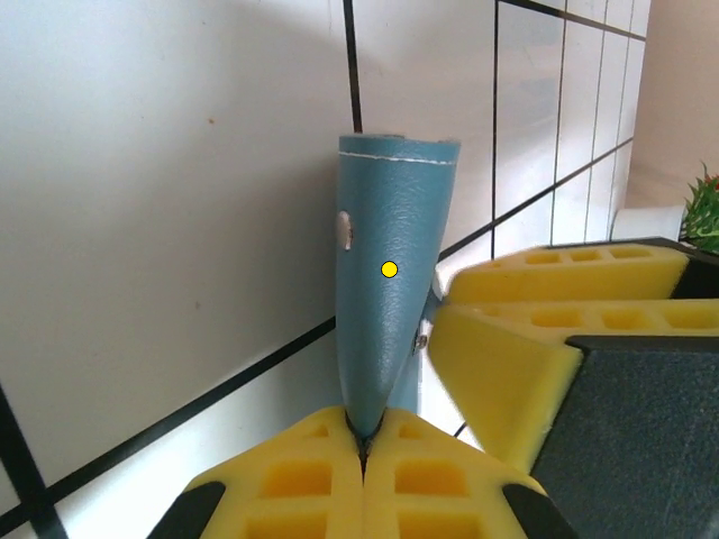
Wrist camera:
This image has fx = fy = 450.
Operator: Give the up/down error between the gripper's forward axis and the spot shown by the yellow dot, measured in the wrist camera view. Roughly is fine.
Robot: I'd say 39 mm up.
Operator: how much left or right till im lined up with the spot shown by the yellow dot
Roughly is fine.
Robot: Roughly 4 mm to the right for the spot shown by the yellow dot.
